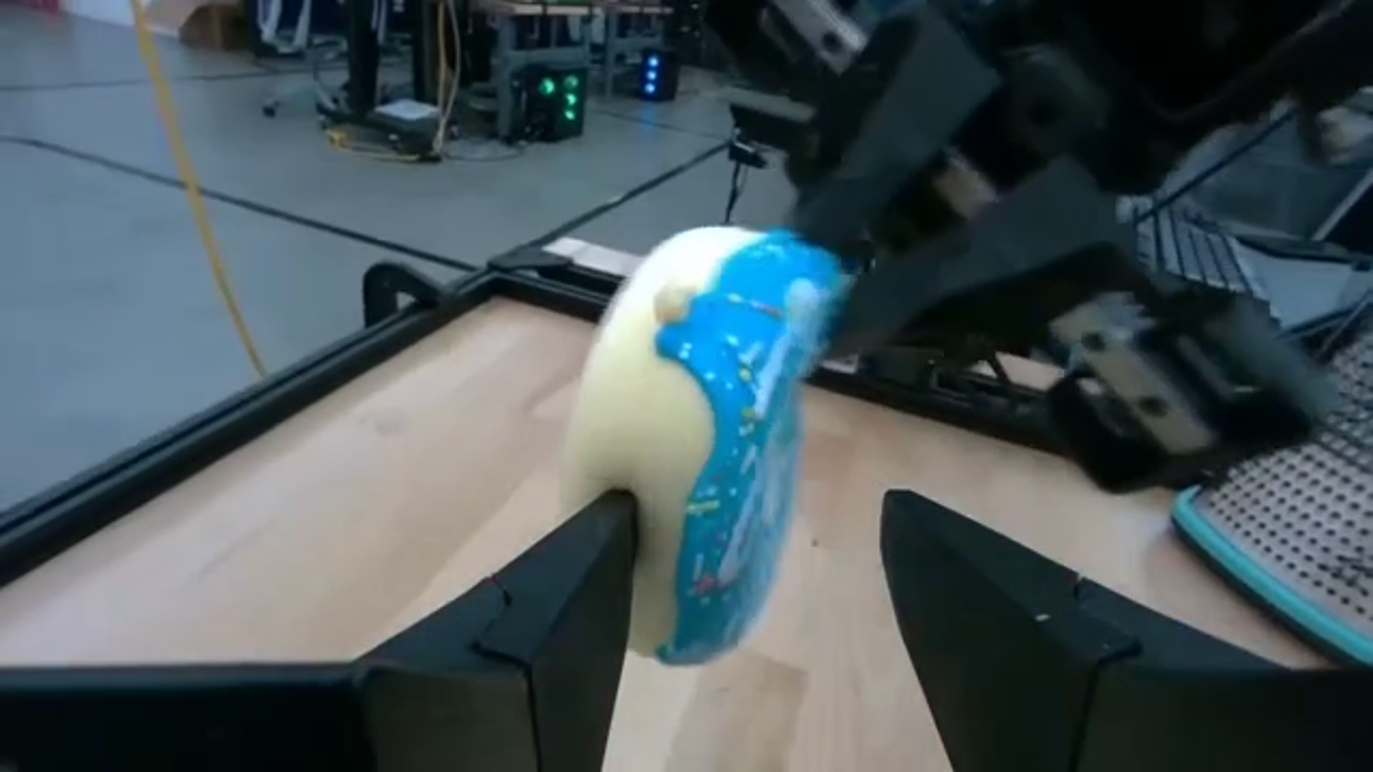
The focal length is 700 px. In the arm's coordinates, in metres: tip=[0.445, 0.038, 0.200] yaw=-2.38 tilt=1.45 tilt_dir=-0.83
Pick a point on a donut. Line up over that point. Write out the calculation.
Donut: at (719, 429)
Going straight down, the gripper lands at: (756, 514)
Error right in the image: about -0.008 m
Error up in the image: about -0.003 m
Image right, in the arm's axes = (cos(yaw), sin(yaw)) = (cos(-2.38), sin(-2.38)) = (-0.724, -0.690)
Image up, in the arm's axes = (-sin(yaw), cos(yaw)) = (0.690, -0.724)
Move = error right * image right + error up * image up = -0.008 * (-0.724, -0.690) + (-0.003) * (0.690, -0.724) = (0.004, 0.008) m
Goal = tip + move = (0.445, 0.038) + (0.004, 0.008) = (0.449, 0.046) m
Length of the move = sqrt(0.004^2 + 0.008^2) = 0.009 m
Already lined up (within 0.02 m)? 0.009 < 0.02, so yes
